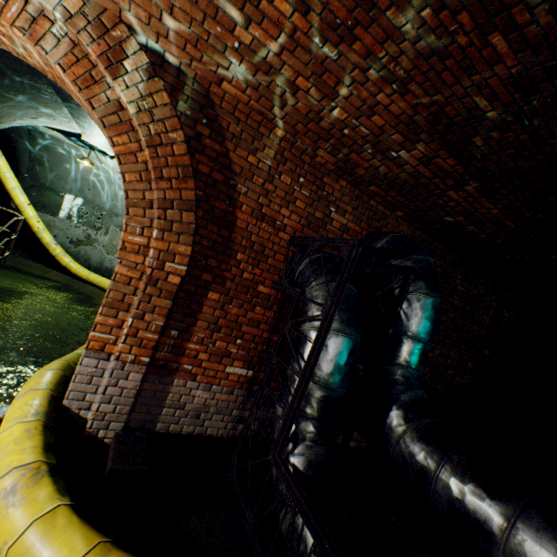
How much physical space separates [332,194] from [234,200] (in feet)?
4.49

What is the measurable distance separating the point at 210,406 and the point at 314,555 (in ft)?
6.46

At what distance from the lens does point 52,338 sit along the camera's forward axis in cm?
629

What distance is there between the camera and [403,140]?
2.89m

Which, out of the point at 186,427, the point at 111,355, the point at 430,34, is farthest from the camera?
the point at 186,427

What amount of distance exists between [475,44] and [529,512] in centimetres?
312

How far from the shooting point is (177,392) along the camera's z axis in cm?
329

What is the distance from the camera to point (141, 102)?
2.61 meters

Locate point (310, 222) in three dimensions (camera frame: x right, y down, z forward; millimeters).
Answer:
(422, -745, 3697)

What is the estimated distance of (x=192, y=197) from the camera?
290cm

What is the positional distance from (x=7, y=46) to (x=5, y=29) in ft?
1.55

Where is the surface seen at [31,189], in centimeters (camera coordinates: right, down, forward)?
(-896, -324, 1011)

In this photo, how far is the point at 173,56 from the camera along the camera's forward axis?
8.71 ft

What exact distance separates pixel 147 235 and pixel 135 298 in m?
0.69

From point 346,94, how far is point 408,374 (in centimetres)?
285

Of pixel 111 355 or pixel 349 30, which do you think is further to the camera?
pixel 111 355

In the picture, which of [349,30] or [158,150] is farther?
[158,150]

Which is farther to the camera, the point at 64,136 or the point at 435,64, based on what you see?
the point at 64,136

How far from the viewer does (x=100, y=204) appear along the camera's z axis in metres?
10.6

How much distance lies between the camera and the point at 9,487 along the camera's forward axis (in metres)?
1.92

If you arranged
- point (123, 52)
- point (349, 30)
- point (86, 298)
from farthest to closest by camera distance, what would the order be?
1. point (86, 298)
2. point (123, 52)
3. point (349, 30)

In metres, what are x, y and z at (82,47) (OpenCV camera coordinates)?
(-1.74, -2.05, 2.47)

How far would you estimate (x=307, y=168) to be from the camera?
3.56 m
